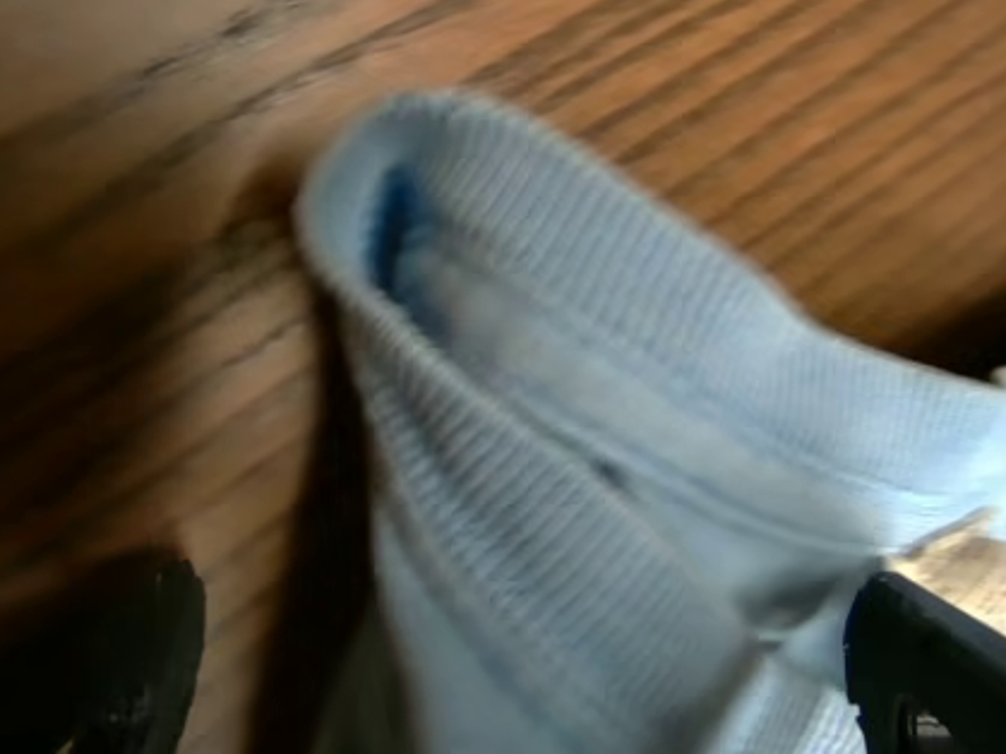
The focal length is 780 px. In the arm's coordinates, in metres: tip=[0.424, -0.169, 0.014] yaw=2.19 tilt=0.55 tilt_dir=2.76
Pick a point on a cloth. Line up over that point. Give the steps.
Cloth: at (663, 462)
Spot straight below the gripper: (499, 575)
Offset right in the picture ≈ 0.026 m
Offset up in the picture ≈ 0.011 m
Picture right, in the arm's axes = (cos(yaw), sin(yaw)) = (cos(2.19), sin(2.19)) = (-0.580, 0.814)
Picture up, in the arm's axes = (-sin(yaw), cos(yaw)) = (-0.814, -0.580)
Move = offset right × picture right + offset up × picture up = 0.026 × (-0.580, 0.814) + 0.011 × (-0.814, -0.580) = (-0.024, 0.015) m
New position = tip + move = (0.424, -0.169) + (-0.024, 0.015) = (0.400, -0.154) m
Distance to move = √((-0.024)² + 0.015²) = 0.028 m
Lined up to begin with (within 0.02 m)? 0.028 ≥ 0.02, so no
